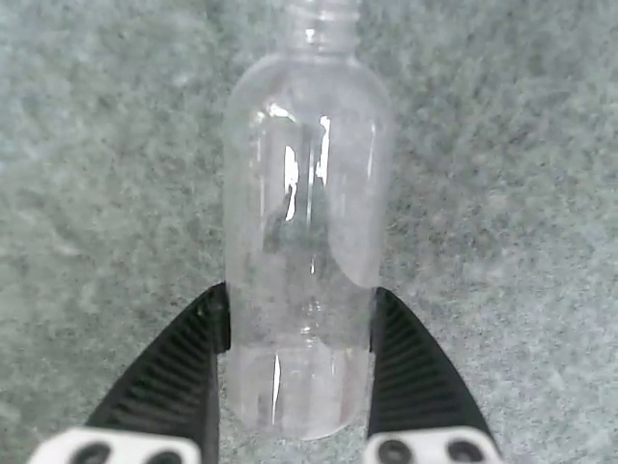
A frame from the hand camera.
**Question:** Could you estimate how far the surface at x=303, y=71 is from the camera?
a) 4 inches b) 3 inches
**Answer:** a

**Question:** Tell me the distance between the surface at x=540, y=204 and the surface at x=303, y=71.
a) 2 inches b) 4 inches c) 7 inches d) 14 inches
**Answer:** b

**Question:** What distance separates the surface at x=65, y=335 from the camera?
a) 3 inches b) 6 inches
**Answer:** b

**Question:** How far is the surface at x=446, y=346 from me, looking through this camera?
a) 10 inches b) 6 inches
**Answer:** b

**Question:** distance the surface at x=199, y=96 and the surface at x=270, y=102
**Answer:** 1 inch

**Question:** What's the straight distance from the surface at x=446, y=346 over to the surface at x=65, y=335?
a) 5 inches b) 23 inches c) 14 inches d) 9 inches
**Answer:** a

